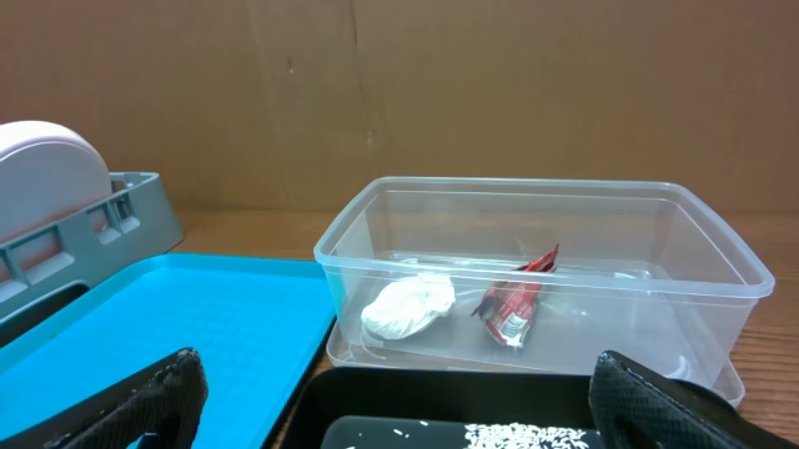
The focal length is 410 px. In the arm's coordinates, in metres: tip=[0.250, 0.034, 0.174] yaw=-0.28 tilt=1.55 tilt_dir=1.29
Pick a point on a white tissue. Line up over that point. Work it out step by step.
White tissue: pixel (415, 299)
Spot straight below the gripper: below the picture
Error right in the picture: about 0.006 m
Error up in the picture: about 0.225 m
Picture right, in the arm's axes = (cos(yaw), sin(yaw)) = (cos(-0.28), sin(-0.28)) = (0.961, -0.276)
Picture up, in the arm's axes = (-sin(yaw), cos(yaw)) = (0.276, 0.961)
Move = error right * picture right + error up * picture up = 0.006 * (0.961, -0.276) + 0.225 * (0.276, 0.961) = (0.068, 0.215) m
Goal = tip + move = (0.250, 0.034) + (0.068, 0.215) = (0.318, 0.249) m
Length of the move = sqrt(0.068^2 + 0.215^2) = 0.225 m
Lined up before moving (within 0.02 m)? 0.225 >= 0.02, so no
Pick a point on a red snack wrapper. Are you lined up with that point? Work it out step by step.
Red snack wrapper: pixel (506, 309)
Spot straight below the gripper: below the picture
Error right in the picture: about 0.074 m
Error up in the picture: about 0.174 m
Picture right, in the arm's axes = (cos(yaw), sin(yaw)) = (cos(-0.28), sin(-0.28)) = (0.961, -0.276)
Picture up, in the arm's axes = (-sin(yaw), cos(yaw)) = (0.276, 0.961)
Move = error right * picture right + error up * picture up = 0.074 * (0.961, -0.276) + 0.174 * (0.276, 0.961) = (0.119, 0.147) m
Goal = tip + move = (0.250, 0.034) + (0.119, 0.147) = (0.369, 0.181) m
Length of the move = sqrt(0.119^2 + 0.147^2) = 0.189 m
Lined up (within 0.02 m)? 0.189 >= 0.02, so no
